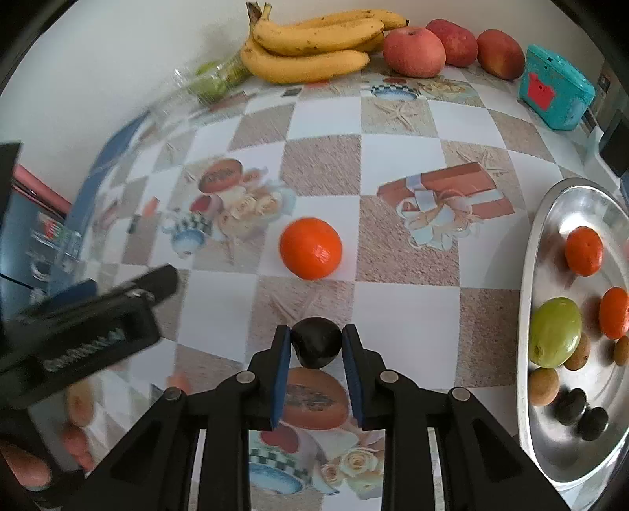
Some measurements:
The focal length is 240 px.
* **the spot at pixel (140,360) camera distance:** 6.7 in
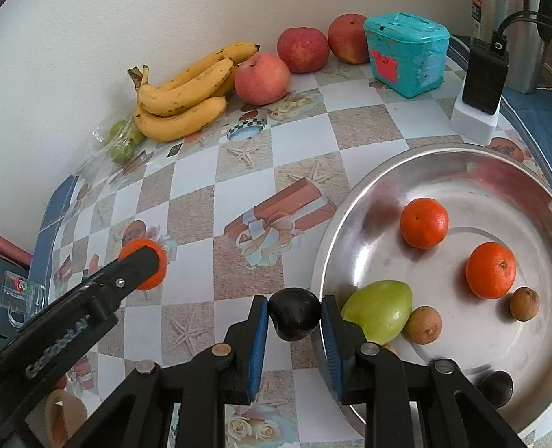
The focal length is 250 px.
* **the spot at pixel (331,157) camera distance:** 8.9 in
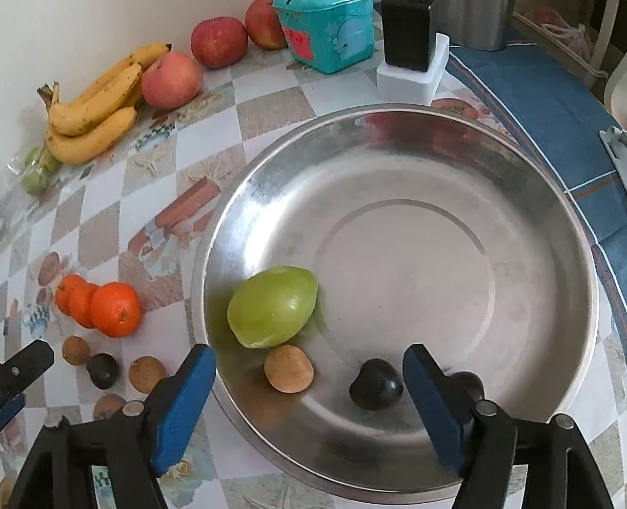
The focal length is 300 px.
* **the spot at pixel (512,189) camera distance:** 6.5 in
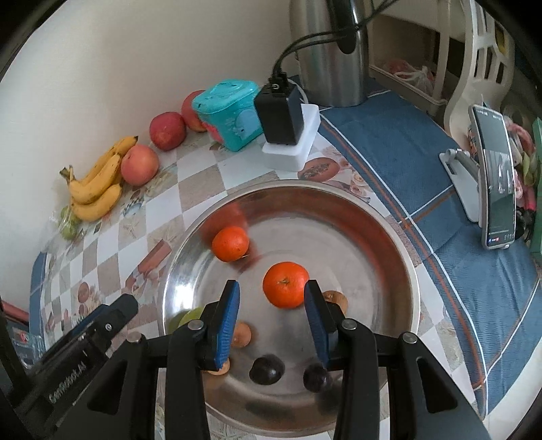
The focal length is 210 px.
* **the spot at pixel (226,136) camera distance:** 10.2 in
